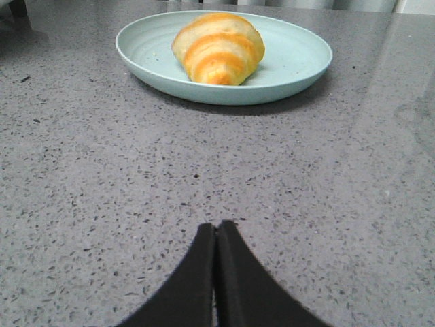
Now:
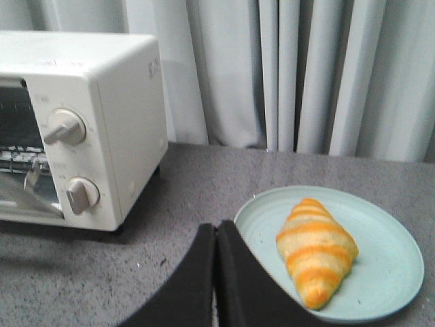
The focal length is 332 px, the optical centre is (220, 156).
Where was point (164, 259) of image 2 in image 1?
[27, 77]
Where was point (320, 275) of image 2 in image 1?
[221, 60]
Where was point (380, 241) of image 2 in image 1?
[288, 52]
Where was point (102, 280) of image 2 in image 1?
out of view
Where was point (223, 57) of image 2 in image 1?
out of view
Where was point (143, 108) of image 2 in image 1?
out of view
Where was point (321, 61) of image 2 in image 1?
out of view
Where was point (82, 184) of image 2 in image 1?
out of view
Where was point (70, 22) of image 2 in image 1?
out of view
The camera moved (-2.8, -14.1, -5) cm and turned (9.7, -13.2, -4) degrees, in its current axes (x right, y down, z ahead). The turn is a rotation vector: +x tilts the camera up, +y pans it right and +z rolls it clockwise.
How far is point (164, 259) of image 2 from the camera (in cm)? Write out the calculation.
Same point in image 1: (27, 77)
Lens distortion: small
Corrected for the turn = (27, 77) rotated by (-9.7, 13.2, 4) degrees = (125, 130)
Shift in y = 130 − 259 = -129 px
Pixels from centre = 130 − 156 = -26 px
Depth = (focal length × move down − pixels from centre × move ahead) / shift = (332 × (-14.1) − (-26) × (-5)) / (-129) = (-4681.2 − 130) / (-129) = -4811.2 / (-129) = 37.3 cm
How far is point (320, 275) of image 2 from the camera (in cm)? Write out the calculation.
Same point in image 1: (221, 60)
Lens distortion: small
Corrected for the turn = (221, 60) rotated by (-9.7, 13.2, 4) degrees = (302, 120)
Shift in y = 120 − 275 = -155 px
Pixels from centre = 120 − 156 = -36 px
Depth = (focal length × move down − pixels from centre × move ahead) / shift = (332 × (-14.1) − (-36) × (-5)) / (-155) = (-4681.2 − 180) / (-155) = -4861.2 / (-155) = 31.4 cm
